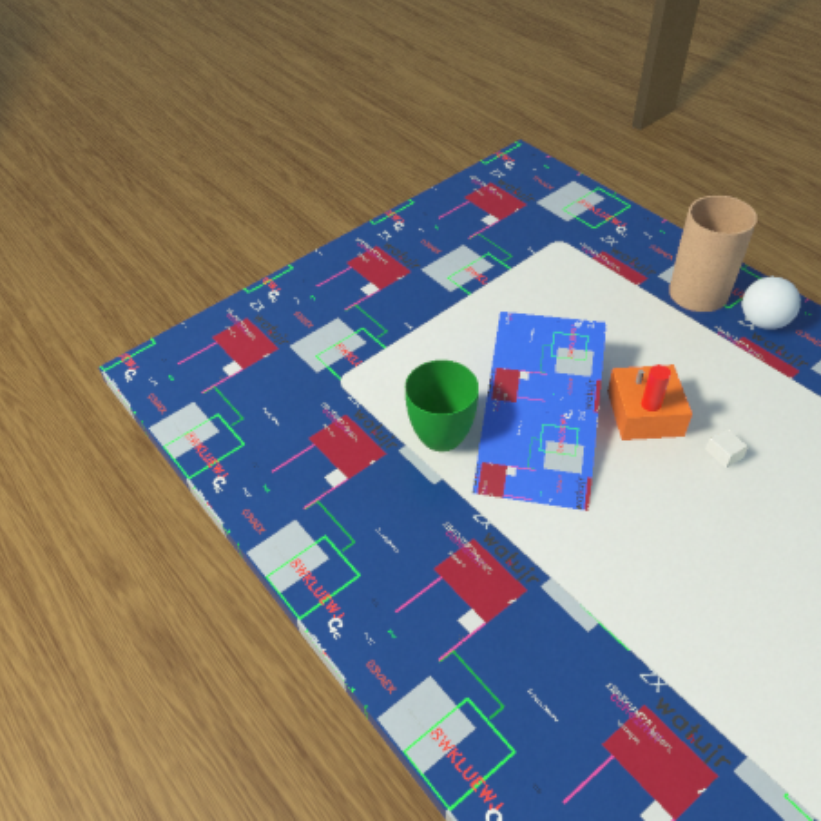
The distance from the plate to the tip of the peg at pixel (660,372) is 5 centimeters.
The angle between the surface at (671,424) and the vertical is 1 degree.
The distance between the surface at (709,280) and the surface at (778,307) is 7 centimeters.
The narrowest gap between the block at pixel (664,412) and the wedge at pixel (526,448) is 1 centimeter.
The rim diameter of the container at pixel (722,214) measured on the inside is 6 centimeters.
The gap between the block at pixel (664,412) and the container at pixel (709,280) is 13 centimeters.
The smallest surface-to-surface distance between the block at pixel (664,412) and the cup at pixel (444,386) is 14 centimeters.
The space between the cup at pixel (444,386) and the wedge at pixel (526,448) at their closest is 1 centimeter.
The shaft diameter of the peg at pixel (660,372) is 2 centimeters.
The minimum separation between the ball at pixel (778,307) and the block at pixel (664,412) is 13 centimeters.
